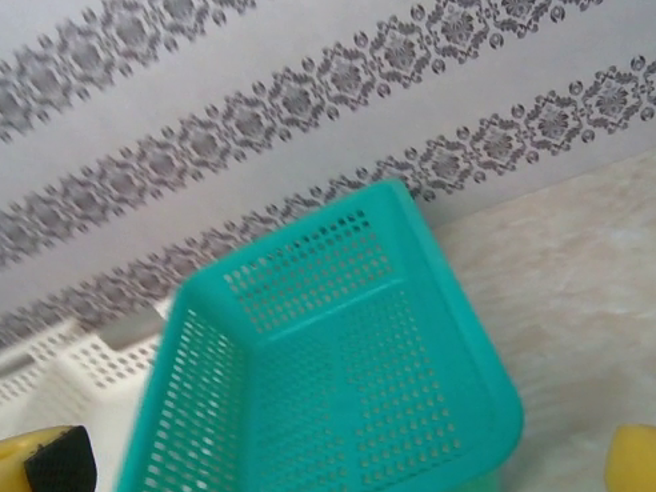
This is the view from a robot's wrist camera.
Query: Distance of the spot at pixel 4,163 from the lens in inches? Format: JSON
Result: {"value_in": 25.0}
Query: How far does the spot at pixel 102,422 lie from the point of view of this shot in inches? Format: JSON
Result: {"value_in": 24.0}
Query: In this picture, how far from the camera is the spot at pixel 435,182 in inches? Format: JSON
Result: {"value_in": 23.4}
Query: The spot at pixel 483,360 is how far from the camera in inches? Format: JSON
Result: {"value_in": 11.4}
Query: Which of the two, the spot at pixel 79,171 or the spot at pixel 598,223, is further from the camera? Format: JSON
Result: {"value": "spot at pixel 79,171"}
Query: Work out how far the spot at pixel 428,488 is from the camera's viewpoint. I need it in inches. Format: JSON
Result: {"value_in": 9.6}
